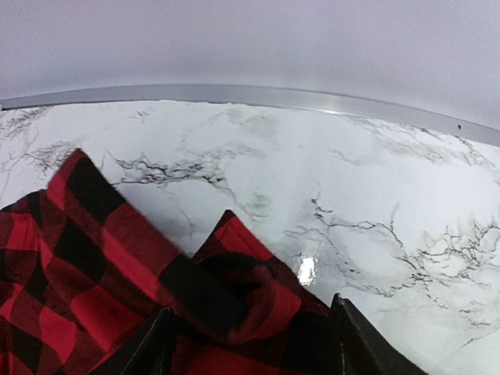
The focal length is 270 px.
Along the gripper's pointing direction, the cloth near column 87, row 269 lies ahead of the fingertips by 38 millimetres.
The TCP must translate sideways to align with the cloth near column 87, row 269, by 91 millimetres to the left.
